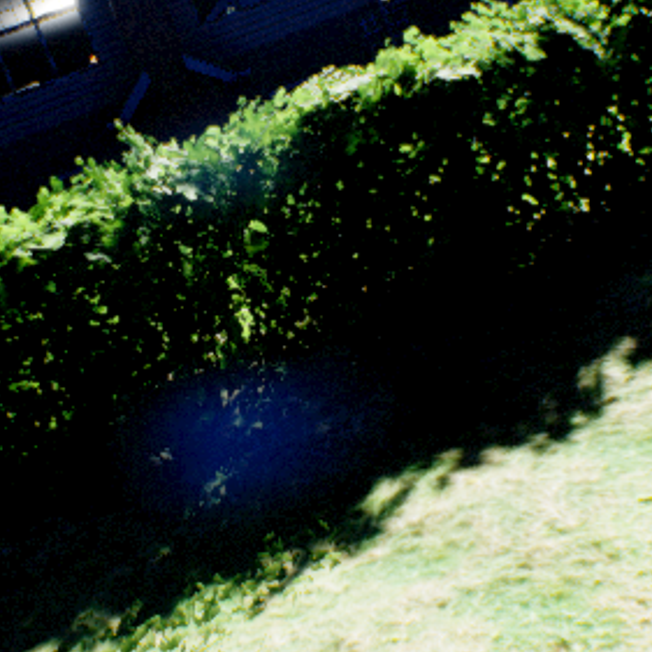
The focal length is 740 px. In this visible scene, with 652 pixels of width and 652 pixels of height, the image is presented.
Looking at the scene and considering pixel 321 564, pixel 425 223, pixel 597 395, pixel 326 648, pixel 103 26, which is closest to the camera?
pixel 326 648

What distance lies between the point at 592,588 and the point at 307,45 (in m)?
14.3

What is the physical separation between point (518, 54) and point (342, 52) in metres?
10.1

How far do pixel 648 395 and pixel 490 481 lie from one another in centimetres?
125

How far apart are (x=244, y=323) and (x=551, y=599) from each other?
5.12 meters

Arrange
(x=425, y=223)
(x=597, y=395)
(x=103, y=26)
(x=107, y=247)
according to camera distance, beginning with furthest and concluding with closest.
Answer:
(x=103, y=26)
(x=425, y=223)
(x=107, y=247)
(x=597, y=395)

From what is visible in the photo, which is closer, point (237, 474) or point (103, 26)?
point (237, 474)

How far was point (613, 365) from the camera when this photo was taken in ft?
17.8

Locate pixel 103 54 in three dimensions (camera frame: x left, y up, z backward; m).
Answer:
(4.62, 5.61, -14.47)

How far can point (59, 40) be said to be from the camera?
22.2 m

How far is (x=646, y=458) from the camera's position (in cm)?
444

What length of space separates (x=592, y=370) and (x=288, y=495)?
2282mm

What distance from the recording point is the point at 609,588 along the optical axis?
3598mm

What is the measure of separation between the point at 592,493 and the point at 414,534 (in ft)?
3.23

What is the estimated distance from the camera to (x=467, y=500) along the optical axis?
4.50 metres

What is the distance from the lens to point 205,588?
4.65 meters

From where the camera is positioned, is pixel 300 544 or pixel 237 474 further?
pixel 237 474

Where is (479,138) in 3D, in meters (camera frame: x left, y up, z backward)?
(-1.34, 1.74, -6.90)

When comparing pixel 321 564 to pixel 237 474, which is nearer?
pixel 321 564

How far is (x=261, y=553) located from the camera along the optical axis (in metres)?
4.77

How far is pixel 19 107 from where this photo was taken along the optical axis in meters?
14.1

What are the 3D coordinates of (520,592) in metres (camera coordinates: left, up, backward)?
(-0.87, -1.23, -3.71)

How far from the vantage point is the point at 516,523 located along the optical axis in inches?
166
